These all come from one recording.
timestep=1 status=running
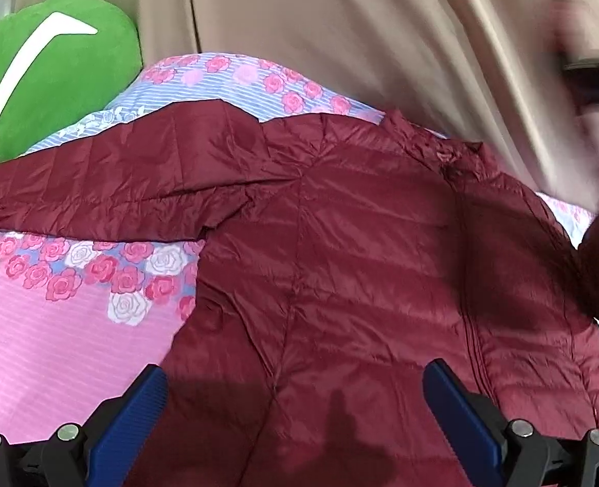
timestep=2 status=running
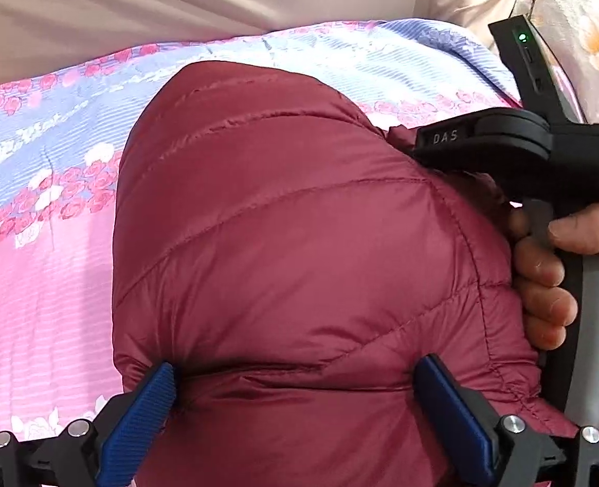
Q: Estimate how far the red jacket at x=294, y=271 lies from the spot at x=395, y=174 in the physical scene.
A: 6.2 centimetres
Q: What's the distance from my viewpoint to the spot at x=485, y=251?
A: 12.2 centimetres
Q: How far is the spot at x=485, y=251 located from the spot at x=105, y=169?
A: 34.8 centimetres
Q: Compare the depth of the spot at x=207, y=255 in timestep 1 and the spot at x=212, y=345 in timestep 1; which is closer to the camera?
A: The spot at x=212, y=345 in timestep 1
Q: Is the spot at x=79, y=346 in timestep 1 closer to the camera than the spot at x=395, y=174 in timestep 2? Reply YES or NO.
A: NO
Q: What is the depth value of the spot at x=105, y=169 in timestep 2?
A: 29.0 centimetres
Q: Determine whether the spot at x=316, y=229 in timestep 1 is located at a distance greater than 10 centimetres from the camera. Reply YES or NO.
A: YES
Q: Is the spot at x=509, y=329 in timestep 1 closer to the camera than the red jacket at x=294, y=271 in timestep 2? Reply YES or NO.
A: NO
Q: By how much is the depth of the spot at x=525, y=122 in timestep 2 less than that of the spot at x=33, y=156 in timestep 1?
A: 19.8 centimetres
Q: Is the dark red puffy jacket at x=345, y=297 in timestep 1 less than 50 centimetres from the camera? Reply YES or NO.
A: YES
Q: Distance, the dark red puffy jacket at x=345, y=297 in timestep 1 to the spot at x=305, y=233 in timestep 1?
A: 7.1 centimetres
